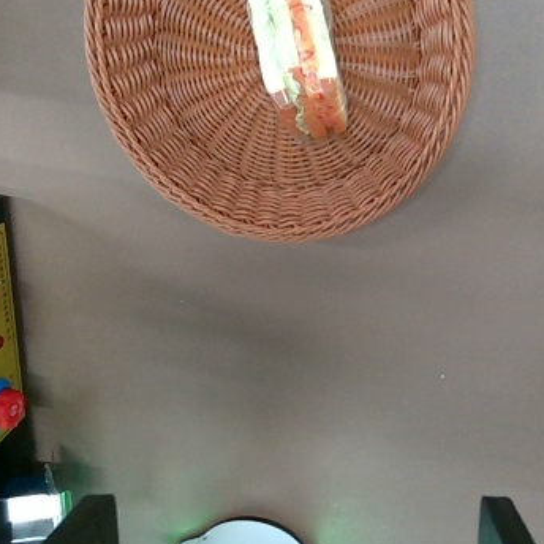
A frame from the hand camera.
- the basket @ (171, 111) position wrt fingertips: Left 14 centimetres, up 16 centimetres and forward 39 centimetres
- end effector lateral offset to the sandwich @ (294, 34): Left 2 centimetres
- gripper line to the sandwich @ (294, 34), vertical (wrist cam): Up 19 centimetres
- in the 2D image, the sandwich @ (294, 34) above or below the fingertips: Above
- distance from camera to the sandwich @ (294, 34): 40 centimetres
